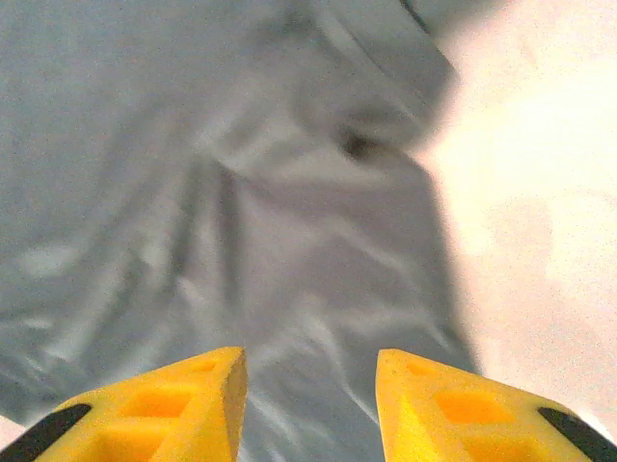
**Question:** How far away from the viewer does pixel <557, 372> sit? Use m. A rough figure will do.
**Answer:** About 0.16 metres.

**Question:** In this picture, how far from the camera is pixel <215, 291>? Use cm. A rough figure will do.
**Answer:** About 25 centimetres.

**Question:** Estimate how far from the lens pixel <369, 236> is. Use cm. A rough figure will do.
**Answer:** About 20 centimetres.

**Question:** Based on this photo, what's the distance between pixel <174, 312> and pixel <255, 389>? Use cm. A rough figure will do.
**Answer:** About 8 centimetres.

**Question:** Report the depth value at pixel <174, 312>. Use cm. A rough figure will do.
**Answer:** About 27 centimetres.

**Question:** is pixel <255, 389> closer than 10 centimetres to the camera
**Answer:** No.

